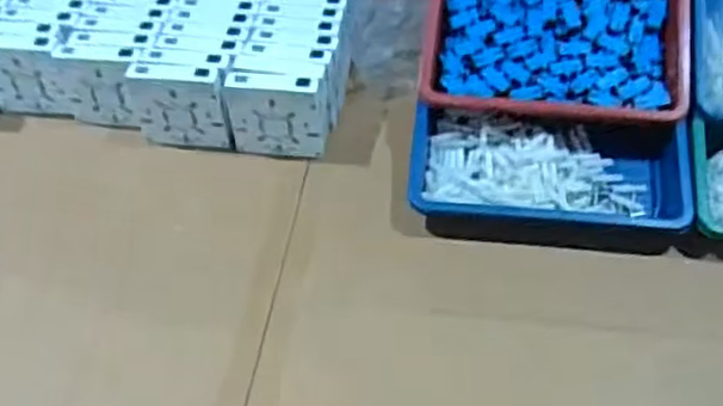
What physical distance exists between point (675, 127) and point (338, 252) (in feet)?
1.017

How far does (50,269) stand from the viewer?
618mm

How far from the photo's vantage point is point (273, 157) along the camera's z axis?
698mm

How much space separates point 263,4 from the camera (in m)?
0.727

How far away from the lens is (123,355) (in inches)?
22.44

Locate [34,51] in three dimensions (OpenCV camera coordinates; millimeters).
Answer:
(-313, -144, 698)

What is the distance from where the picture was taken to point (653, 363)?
576 millimetres

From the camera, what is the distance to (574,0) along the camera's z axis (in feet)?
2.243

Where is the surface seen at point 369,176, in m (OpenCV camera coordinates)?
(0.007, -0.025, 0.686)

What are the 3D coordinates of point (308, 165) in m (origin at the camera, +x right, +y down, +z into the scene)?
(-0.050, -0.036, 0.691)

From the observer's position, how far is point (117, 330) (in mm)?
583

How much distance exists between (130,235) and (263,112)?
16.2 centimetres

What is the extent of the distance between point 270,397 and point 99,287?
17.4 cm

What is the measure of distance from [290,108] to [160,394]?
0.271 m

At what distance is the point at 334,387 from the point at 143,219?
0.734 feet

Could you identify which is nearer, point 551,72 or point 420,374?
point 420,374

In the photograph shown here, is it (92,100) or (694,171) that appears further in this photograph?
(92,100)

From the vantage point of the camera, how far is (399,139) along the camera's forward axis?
2.333 feet

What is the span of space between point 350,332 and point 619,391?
8.56 inches

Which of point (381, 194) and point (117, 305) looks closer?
point (117, 305)

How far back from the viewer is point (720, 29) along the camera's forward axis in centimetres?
66.3
